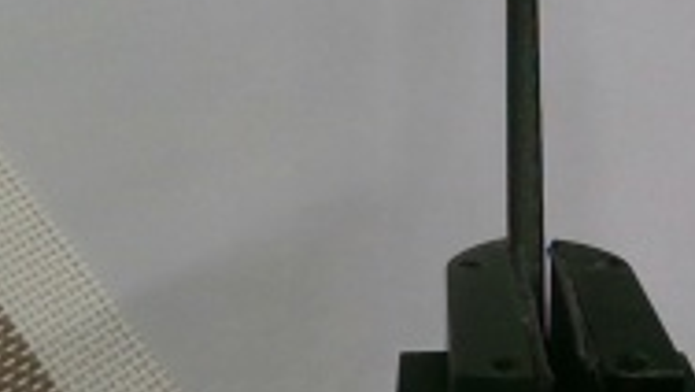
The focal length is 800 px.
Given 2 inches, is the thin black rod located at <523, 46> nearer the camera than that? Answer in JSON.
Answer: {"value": false}
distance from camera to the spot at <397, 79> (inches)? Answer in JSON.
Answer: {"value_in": 6.5}
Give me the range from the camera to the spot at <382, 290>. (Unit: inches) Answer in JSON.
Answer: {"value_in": 5.7}
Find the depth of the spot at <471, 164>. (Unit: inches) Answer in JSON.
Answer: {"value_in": 6.2}
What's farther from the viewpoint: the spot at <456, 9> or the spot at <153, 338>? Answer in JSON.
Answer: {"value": "spot at <456, 9>"}
